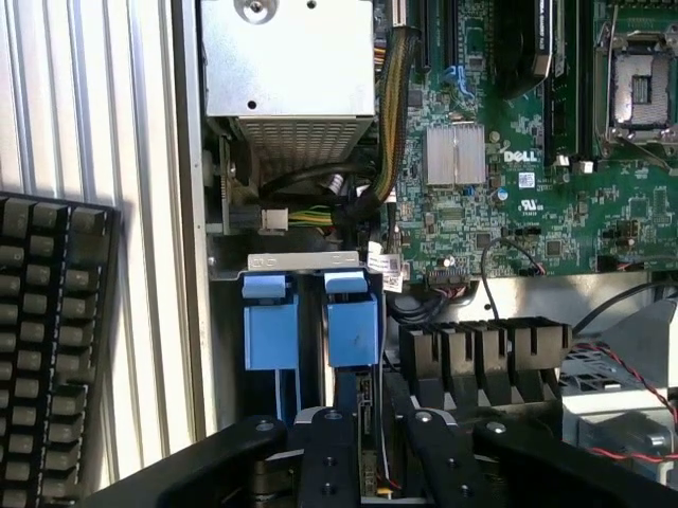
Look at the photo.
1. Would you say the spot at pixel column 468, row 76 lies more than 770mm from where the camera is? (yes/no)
No
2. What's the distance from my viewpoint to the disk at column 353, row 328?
172mm
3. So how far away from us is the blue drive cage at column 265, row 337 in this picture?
168mm
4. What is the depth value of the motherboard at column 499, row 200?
314mm
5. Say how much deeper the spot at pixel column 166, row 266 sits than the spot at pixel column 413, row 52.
91mm
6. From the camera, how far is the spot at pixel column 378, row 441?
180mm
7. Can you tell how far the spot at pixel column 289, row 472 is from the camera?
96mm
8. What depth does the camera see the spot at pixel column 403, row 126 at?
228mm
